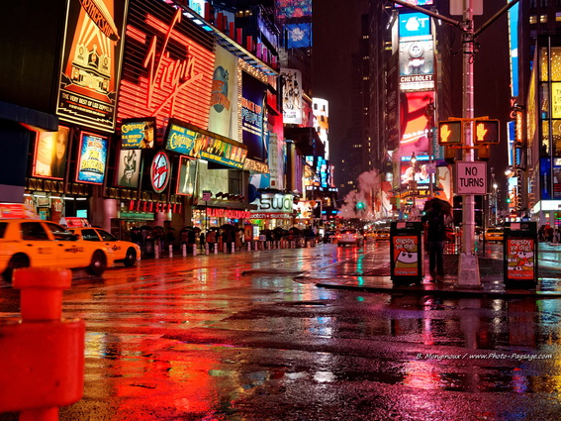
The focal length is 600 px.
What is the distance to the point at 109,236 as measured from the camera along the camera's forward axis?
23171 mm

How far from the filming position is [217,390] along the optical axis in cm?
547

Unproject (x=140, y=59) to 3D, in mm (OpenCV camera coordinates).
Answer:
(-9334, -10062, 40446)

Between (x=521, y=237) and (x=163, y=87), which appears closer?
(x=521, y=237)

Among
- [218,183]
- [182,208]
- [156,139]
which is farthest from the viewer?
[218,183]

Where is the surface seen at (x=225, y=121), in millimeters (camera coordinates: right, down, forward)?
(-5122, -8230, 55894)

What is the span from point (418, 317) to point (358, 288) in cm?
461

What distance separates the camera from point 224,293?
14.1 m

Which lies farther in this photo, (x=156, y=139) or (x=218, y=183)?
(x=218, y=183)

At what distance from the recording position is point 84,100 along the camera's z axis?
3460cm

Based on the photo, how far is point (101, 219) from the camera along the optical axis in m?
39.0

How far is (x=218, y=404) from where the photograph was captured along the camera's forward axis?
199 inches

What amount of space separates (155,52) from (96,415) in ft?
131

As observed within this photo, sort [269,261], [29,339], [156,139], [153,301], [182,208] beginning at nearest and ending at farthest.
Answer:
[29,339], [153,301], [269,261], [156,139], [182,208]

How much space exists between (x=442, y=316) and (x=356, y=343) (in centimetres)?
311

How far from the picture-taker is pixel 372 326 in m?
9.19

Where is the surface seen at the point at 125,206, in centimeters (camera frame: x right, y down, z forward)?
(-1091, -28, 4244)

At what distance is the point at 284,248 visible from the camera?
57720 mm

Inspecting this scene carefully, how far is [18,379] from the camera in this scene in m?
2.33

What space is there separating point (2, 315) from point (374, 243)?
7035cm

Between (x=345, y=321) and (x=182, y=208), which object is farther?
(x=182, y=208)

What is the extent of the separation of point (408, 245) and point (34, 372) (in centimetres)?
1398

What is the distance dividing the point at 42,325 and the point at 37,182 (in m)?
33.7
